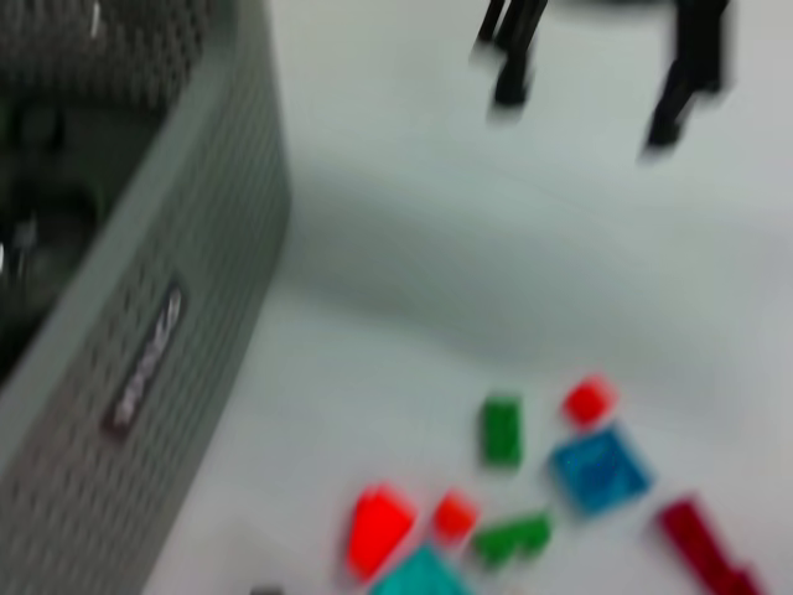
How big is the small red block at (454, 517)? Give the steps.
Actual size ≈ 1.8 cm
Edges: (441, 535), (467, 500)
Apparent size = √((467 − 441)² + (535 − 500)²) = 44 px
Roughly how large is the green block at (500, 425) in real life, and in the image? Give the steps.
Actual size ≈ 3.1 cm
Edges: (499, 395), (502, 466)
Apparent size = √((502 − 499)² + (466 − 395)²) = 71 px
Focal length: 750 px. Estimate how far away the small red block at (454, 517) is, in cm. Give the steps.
Distance from the camera = focal length × actual size / apparent size = 750 × 1.8 / 44 = 30.7 cm
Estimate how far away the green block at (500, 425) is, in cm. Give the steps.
Distance from the camera = focal length × actual size / apparent size = 750 × 3.1 / 71 = 32.7 cm
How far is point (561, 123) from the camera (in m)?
0.431
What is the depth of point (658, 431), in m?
0.334
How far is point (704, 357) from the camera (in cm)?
35.3
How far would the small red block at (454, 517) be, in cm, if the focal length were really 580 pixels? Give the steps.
Distance from the camera = focal length × actual size / apparent size = 580 × 1.8 / 44 = 23.7 cm
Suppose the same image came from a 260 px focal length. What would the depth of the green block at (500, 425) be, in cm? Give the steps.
Distance from the camera = focal length × actual size / apparent size = 260 × 3.1 / 71 = 11.4 cm
